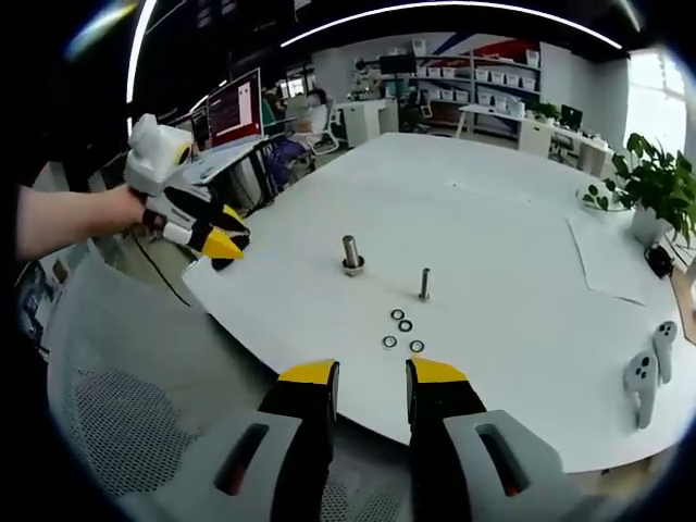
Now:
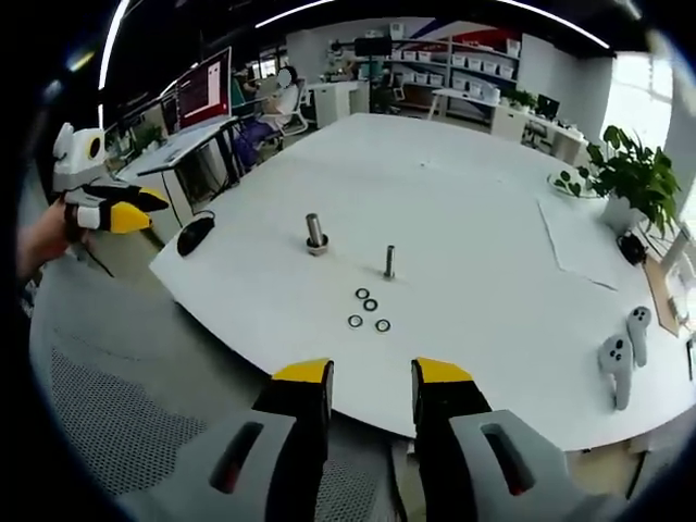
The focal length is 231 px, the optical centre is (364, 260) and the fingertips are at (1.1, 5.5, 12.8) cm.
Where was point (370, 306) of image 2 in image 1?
[405, 327]
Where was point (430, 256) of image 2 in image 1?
[463, 277]
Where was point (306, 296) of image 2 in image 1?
[341, 316]
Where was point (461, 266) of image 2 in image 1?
[493, 287]
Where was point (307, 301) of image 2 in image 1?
[342, 321]
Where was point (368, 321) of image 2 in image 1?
[402, 341]
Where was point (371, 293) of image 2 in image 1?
[406, 314]
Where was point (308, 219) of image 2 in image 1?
[344, 240]
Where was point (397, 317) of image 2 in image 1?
[430, 337]
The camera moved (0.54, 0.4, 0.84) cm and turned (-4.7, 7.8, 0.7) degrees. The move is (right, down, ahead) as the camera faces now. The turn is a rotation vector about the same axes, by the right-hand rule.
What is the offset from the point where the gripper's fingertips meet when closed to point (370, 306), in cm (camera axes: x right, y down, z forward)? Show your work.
Same point in image 1: (405, 327)
Lens distortion: small
Without the rotation = (405, 327) rotated by (4.7, -7.8, -0.7) degrees = (373, 306)
Disparity in x = 373 - 370 = 3 px, too small to triangulate
Depth ≈ 29.9 cm
Right of the camera = (x - centre x) * depth / focal length = (370 - 364) * 29.9 / 231 = 0.8 cm
Down from the camera = (y - centre y) * depth / focal length = (306 - 260) * 29.9 / 231 = 6.0 cm
Offset = (right, down, depth) - fingertips = (0.8, 6.0, 29.9) - (1.1, 5.5, 12.8) = (-0.3, 0.5, 17.1) cm
Would the fingertips close on that exact spot? no
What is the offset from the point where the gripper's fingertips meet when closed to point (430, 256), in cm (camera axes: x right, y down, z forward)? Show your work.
Same point in image 1: (463, 277)
Lens distortion: small
Without the rotation = (463, 277) rotated by (4.7, -7.8, -0.7) degrees = (427, 257)
Disparity in x = 427 - 430 = -3 px, too small to triangulate
Depth ≈ 35.4 cm
Right of the camera ≈ 10.4 cm
Down from the camera ≈ -0.6 cm
Offset = (right, down, depth) - fingertips = (10.4, -0.6, 35.4) - (1.1, 5.5, 12.8) = (9.3, -6.1, 22.6) cm
Would the fingertips close on that exact spot? no
